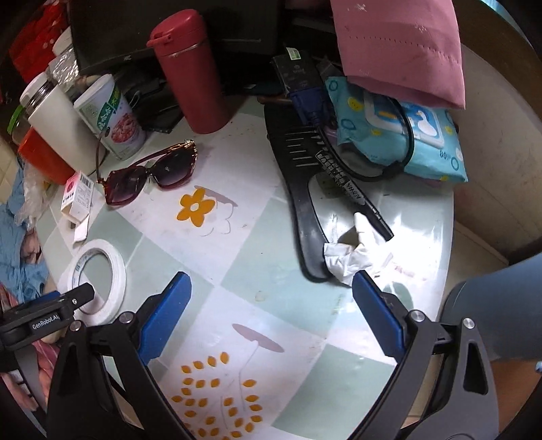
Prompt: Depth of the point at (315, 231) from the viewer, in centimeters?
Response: About 18.1 cm.

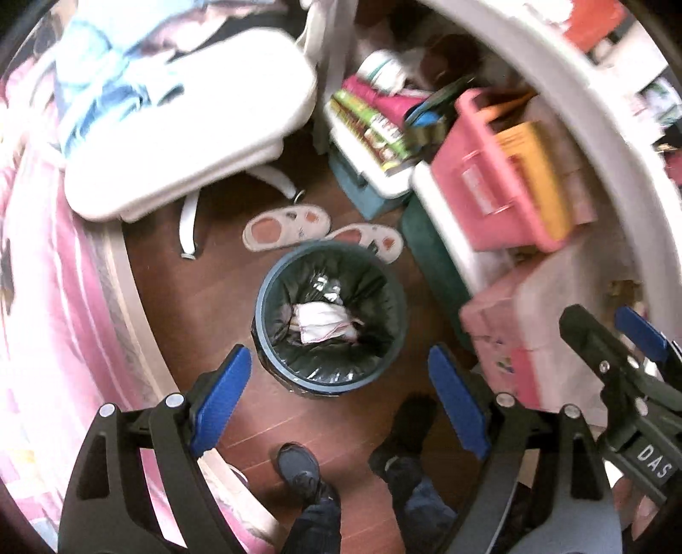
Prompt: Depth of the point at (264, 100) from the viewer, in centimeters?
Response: About 31.9 cm.

